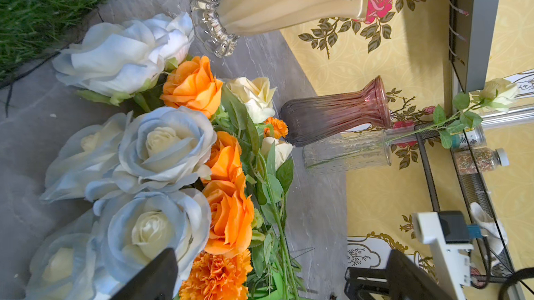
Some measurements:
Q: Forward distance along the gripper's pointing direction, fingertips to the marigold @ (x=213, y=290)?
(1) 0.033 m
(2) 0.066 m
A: (2)
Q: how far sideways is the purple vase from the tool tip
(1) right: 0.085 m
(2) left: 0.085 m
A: (1)
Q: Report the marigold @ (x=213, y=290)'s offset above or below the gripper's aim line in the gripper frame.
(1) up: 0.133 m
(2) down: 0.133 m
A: (2)
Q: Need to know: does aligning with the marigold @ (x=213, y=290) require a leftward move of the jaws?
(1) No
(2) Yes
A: (2)
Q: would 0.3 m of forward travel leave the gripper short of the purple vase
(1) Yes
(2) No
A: (1)
